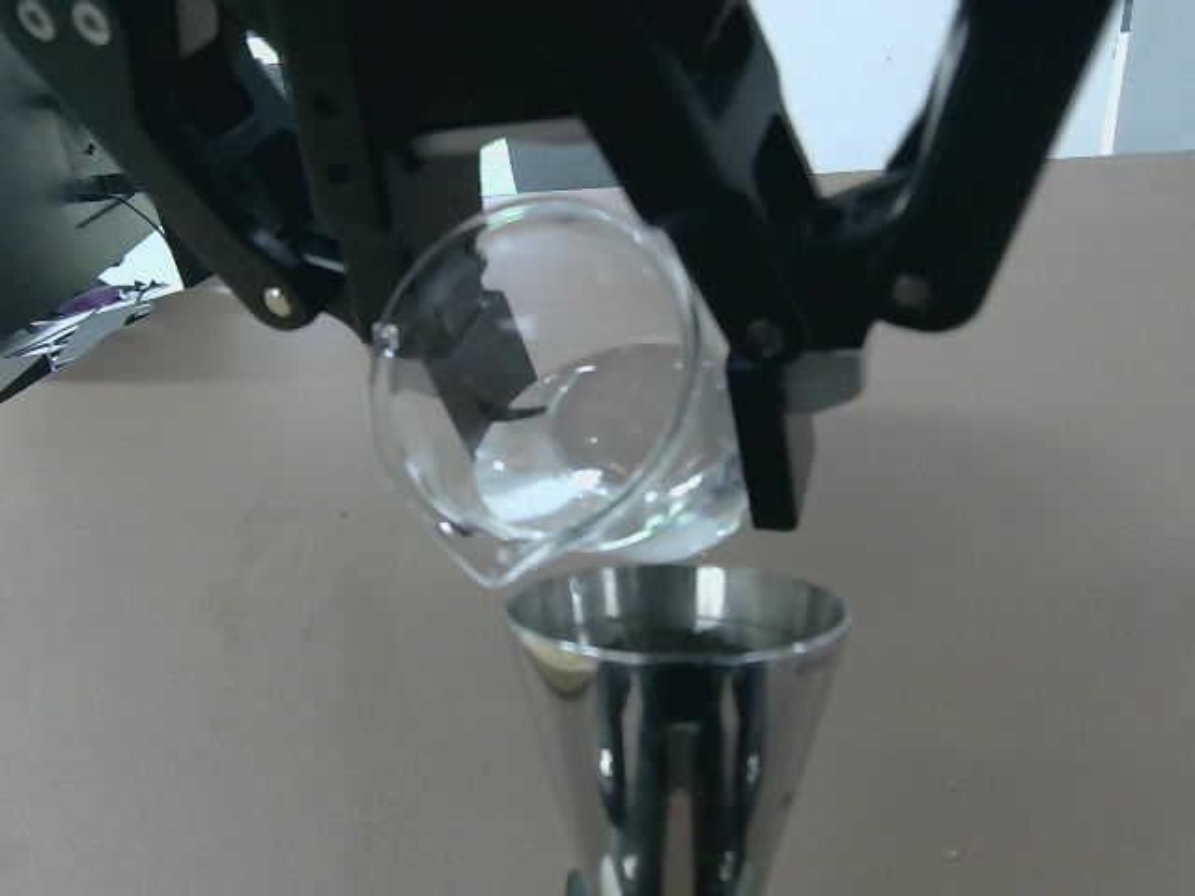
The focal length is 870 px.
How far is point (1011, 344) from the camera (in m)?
0.58
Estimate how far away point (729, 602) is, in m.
0.14
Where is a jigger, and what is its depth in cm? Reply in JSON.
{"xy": [678, 680], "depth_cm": 10.0}
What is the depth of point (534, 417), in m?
0.17
